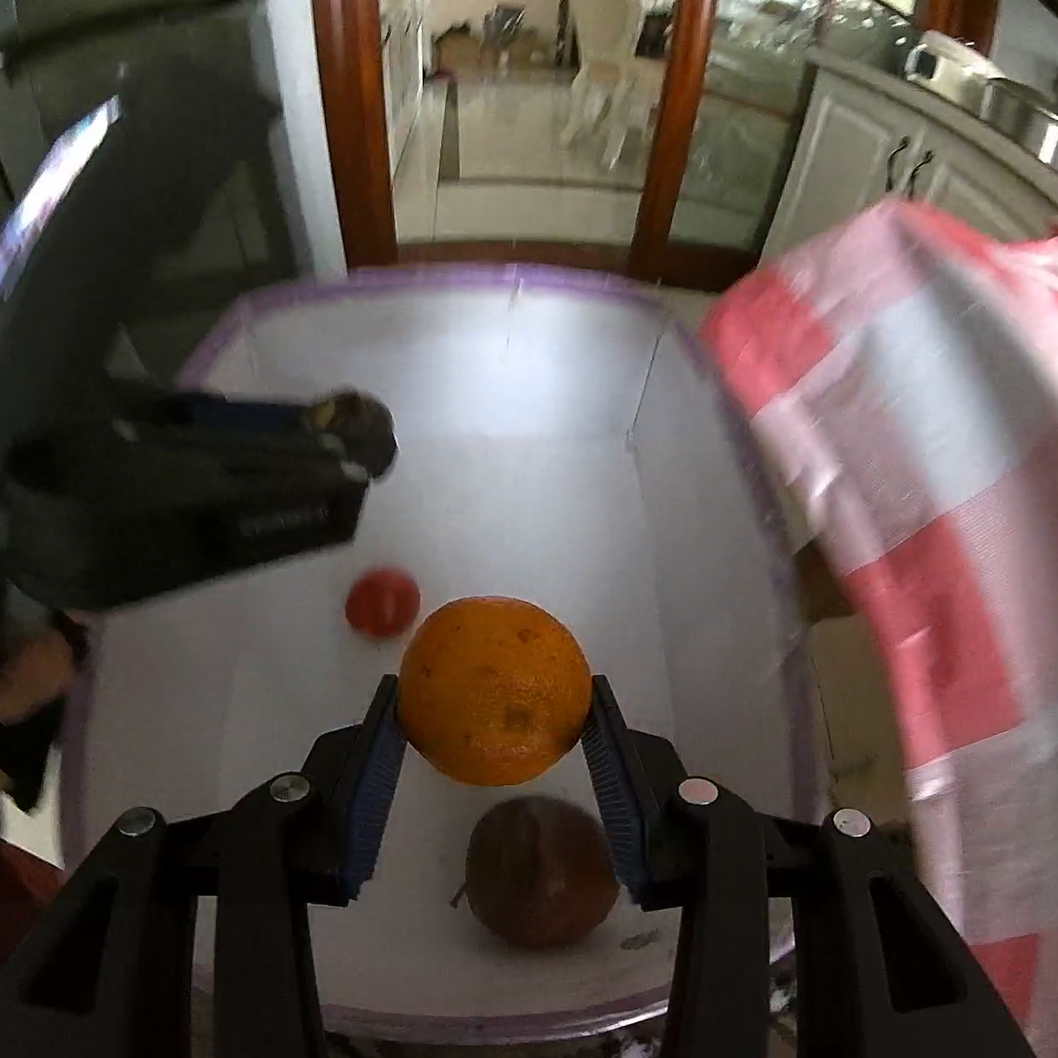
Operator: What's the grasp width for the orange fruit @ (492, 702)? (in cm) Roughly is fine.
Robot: Something like 4cm.
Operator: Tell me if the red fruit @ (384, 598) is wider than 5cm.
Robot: no
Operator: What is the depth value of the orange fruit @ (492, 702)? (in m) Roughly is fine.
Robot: Maybe 0.10m.
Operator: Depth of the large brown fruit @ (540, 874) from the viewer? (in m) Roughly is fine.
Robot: Around 0.17m.
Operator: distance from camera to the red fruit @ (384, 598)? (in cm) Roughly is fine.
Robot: Around 26cm.
